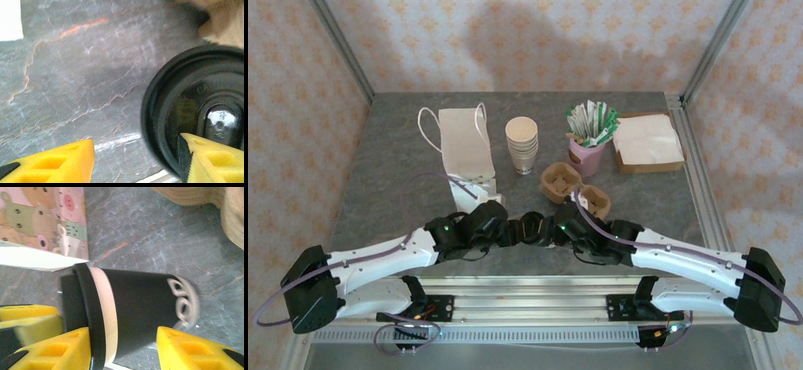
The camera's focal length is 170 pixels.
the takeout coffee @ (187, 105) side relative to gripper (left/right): right
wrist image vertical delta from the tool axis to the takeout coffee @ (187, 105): up 13 millimeters
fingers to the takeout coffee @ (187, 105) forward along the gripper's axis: 18 millimeters
